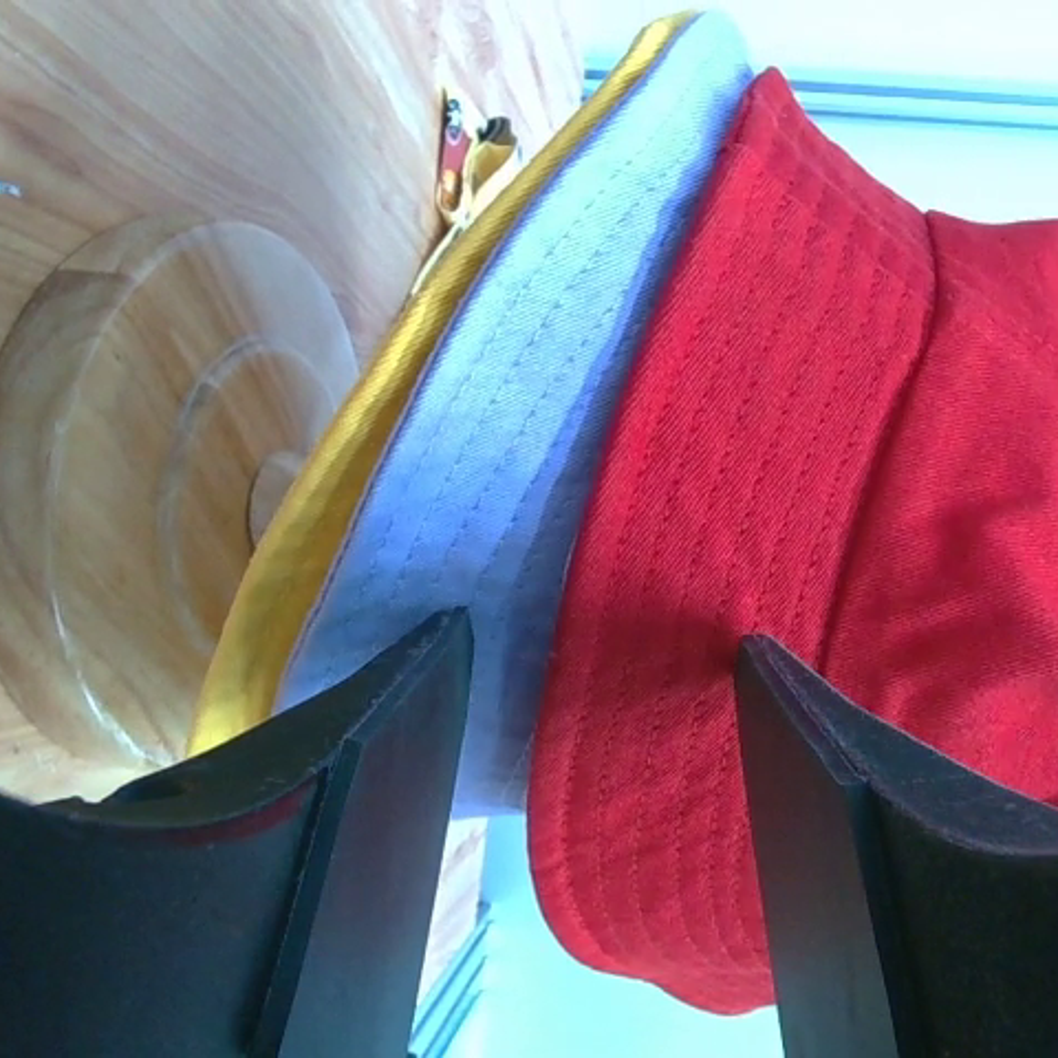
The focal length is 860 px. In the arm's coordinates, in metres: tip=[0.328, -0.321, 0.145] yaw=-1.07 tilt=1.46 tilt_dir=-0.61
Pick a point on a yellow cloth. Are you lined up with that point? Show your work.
Yellow cloth: pixel (281, 585)
Going straight down, the gripper lands at: (602, 643)
Error right in the picture ≈ -0.015 m
Error up in the picture ≈ 0.014 m
Picture right, in the arm's axes = (cos(yaw), sin(yaw)) = (cos(-1.07), sin(-1.07)) = (0.480, -0.877)
Picture up, in the arm's axes = (-sin(yaw), cos(yaw)) = (0.877, 0.480)
Move = error right · picture right + error up · picture up = -0.015 · (0.480, -0.877) + 0.014 · (0.877, 0.480) = (0.005, 0.020) m
Goal = tip + move = (0.328, -0.321) + (0.005, 0.020) = (0.333, -0.301) m
Length of the move = √(0.005² + 0.020²) = 0.021 m
Lined up (within 0.02 m)? 0.021 ≥ 0.02, so no
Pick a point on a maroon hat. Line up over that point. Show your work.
Maroon hat: pixel (973, 461)
Going straight down, the gripper lands at: (602, 643)
Error right in the picture ≈ 0.028 m
Error up in the picture ≈ 0.028 m
Picture right, in the arm's axes = (cos(yaw), sin(yaw)) = (cos(-1.07), sin(-1.07)) = (0.480, -0.877)
Picture up, in the arm's axes = (-sin(yaw), cos(yaw)) = (0.877, 0.480)
Move = error right · picture right + error up · picture up = 0.028 · (0.480, -0.877) + 0.028 · (0.877, 0.480) = (0.038, -0.011) m
Goal = tip + move = (0.328, -0.321) + (0.038, -0.011) = (0.366, -0.332) m
Length of the move = √(0.038² + (-0.011)²) = 0.040 m
Lined up to begin with (within 0.02 m)? 0.040 ≥ 0.02, so no
